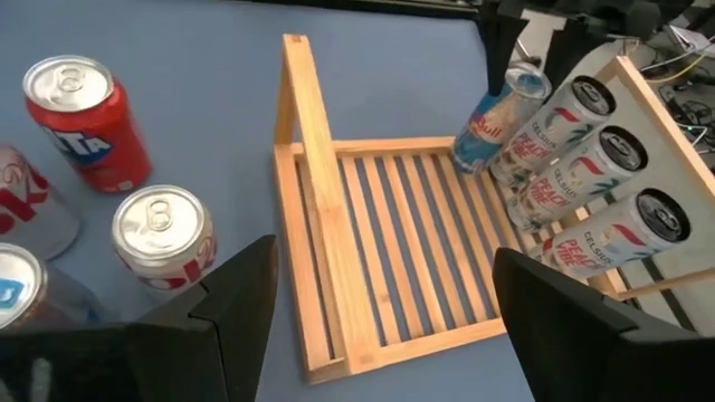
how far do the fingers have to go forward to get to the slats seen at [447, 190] I'd say 35.0 cm.
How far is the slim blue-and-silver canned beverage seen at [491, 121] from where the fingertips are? It's 31.2 cm.
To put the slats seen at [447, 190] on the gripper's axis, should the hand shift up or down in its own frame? The gripper should go down.
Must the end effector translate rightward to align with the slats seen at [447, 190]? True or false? true
